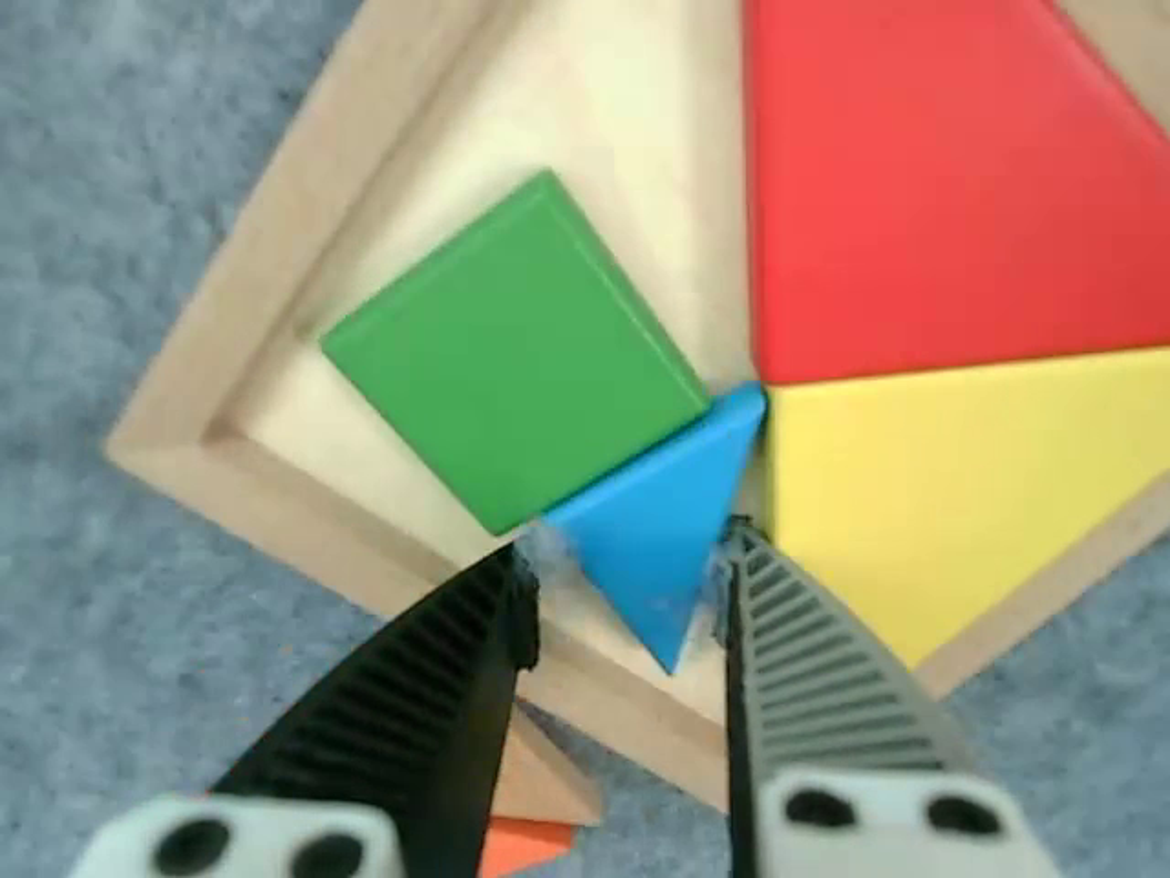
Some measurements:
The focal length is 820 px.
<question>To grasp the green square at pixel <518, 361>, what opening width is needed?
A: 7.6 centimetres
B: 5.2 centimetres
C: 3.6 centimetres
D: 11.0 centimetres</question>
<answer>C</answer>
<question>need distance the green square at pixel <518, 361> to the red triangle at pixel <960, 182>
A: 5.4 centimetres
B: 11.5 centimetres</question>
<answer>A</answer>
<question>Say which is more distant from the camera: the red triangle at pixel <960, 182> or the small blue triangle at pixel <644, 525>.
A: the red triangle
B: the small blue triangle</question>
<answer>B</answer>
